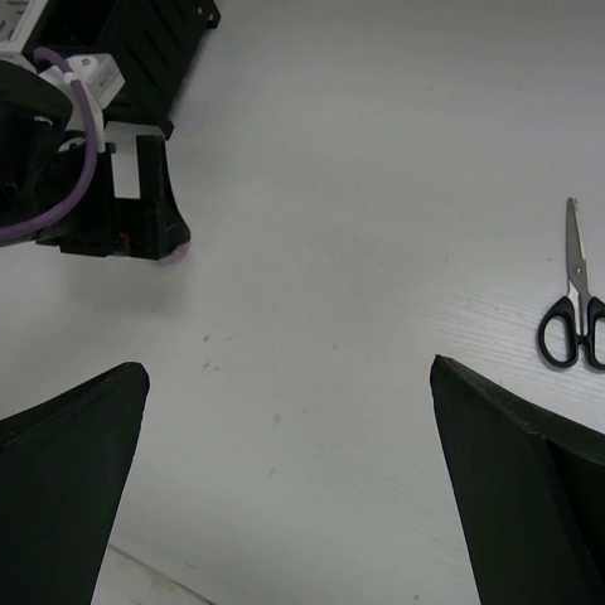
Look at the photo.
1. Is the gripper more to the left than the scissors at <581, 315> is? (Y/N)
Y
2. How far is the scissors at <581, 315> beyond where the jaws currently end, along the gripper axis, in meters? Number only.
0.172
